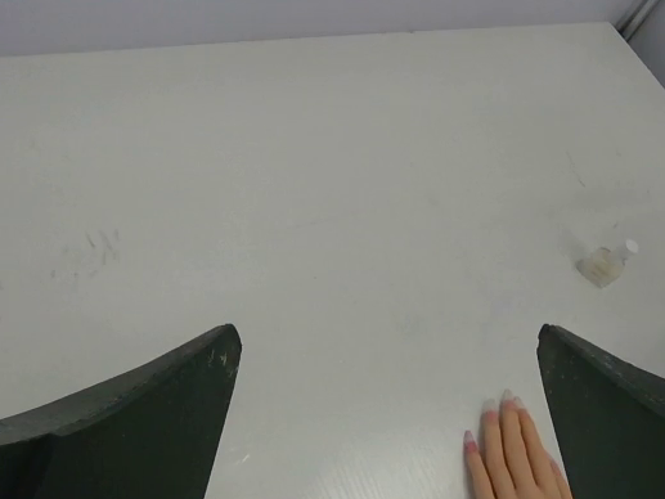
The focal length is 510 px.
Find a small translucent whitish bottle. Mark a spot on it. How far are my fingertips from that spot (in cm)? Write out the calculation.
Where the fingertips would meet: pixel (387, 336), depth ≈ 14.9 cm
Small translucent whitish bottle: pixel (602, 266), depth ≈ 55.6 cm
Forward = object depth - fingertip depth = 55.6 - 14.9 = 40.7 cm
Right of the fingertips ≈ 23.4 cm
Down from the fingertips ≈ -2.9 cm
Distance = √(forward² + right² + down²) = √(40.7² + 23.4² + (-2.9)²) = 47.0 cm
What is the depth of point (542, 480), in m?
0.410
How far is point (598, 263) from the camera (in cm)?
55.7
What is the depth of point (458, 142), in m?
0.605
